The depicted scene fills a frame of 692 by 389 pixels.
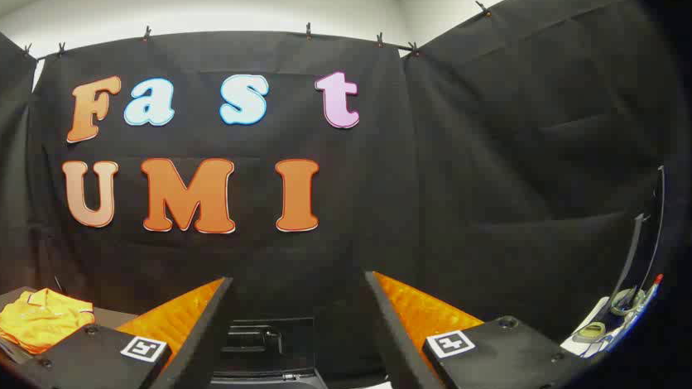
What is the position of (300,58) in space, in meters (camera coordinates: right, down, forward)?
(-0.182, -0.692, 1.030)

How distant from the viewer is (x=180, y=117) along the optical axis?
33.40 inches

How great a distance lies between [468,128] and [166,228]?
1295mm

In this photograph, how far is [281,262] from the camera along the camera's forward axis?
0.967 metres

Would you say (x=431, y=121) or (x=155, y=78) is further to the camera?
(x=431, y=121)

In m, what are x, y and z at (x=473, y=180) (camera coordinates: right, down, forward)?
(0.534, -0.052, 1.015)

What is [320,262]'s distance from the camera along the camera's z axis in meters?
1.017

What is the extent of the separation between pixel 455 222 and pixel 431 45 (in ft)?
3.332

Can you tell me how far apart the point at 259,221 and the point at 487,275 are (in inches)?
37.42

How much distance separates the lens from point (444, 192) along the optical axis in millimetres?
1107

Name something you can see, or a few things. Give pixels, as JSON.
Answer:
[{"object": "folded yellow-orange garment", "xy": [40, 318]}]

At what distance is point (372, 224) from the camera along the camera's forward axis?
43.06 inches

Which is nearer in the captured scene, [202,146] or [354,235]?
[202,146]

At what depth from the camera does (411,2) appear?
1.684m

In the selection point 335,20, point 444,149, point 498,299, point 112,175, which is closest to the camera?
point 112,175

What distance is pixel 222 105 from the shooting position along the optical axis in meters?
0.906

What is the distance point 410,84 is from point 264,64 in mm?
734

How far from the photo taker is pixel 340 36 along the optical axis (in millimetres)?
1110
